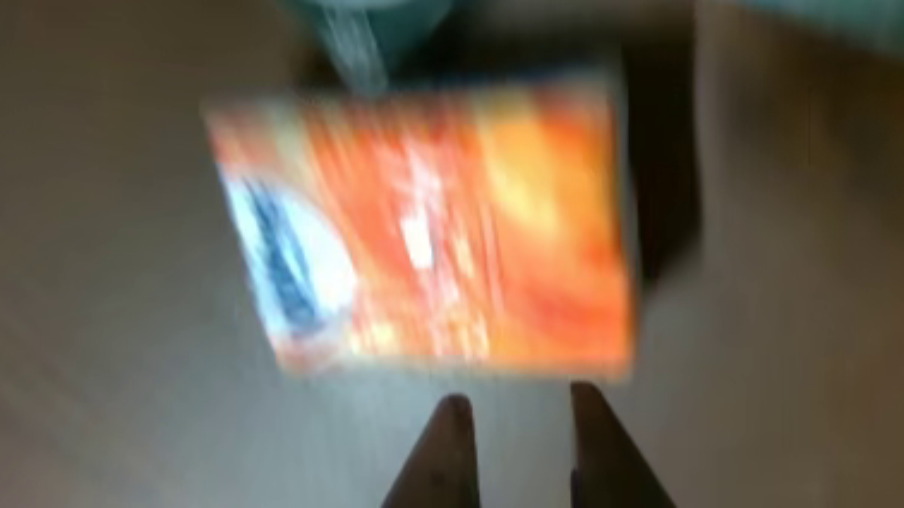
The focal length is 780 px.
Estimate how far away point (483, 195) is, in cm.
13.0
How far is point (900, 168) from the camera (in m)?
0.142
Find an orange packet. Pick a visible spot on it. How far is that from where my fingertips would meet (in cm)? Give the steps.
Where the fingertips would meet: pixel (497, 454), depth ≈ 9.5 cm
Orange packet: pixel (428, 200), depth ≈ 13.2 cm
Forward = object depth − fingertip depth = 13.2 − 9.5 = 3.7 cm
Right of the fingertips ≈ -1.2 cm
Down from the fingertips ≈ -2.9 cm
Straight-line distance = √(forward² + right² + down²) = √(3.7² + (-1.2)² + (-2.9)²) = 4.9 cm
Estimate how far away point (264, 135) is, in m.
0.136
